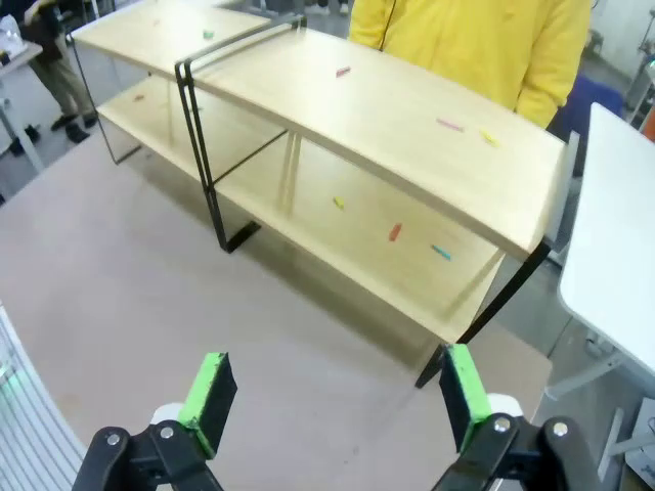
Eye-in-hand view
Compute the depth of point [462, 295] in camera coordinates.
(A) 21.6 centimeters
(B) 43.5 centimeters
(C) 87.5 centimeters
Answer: B
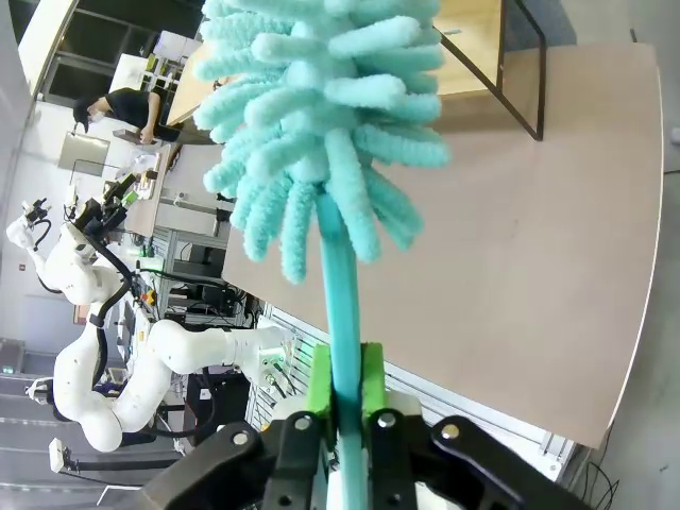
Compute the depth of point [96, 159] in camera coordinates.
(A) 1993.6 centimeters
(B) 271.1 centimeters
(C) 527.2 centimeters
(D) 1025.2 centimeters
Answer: C
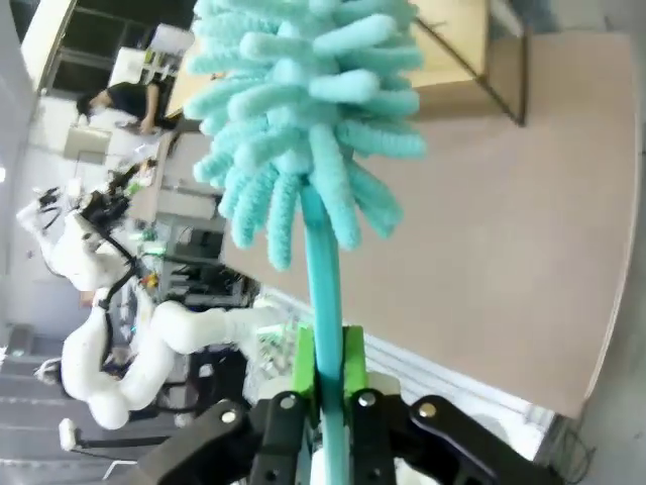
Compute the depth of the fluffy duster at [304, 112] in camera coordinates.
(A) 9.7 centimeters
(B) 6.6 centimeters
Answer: A
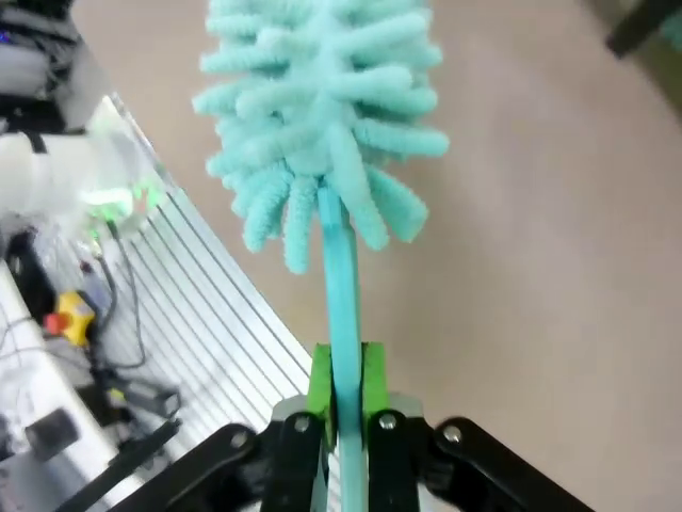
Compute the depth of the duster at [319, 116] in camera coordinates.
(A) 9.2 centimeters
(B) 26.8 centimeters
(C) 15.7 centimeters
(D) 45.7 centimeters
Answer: A
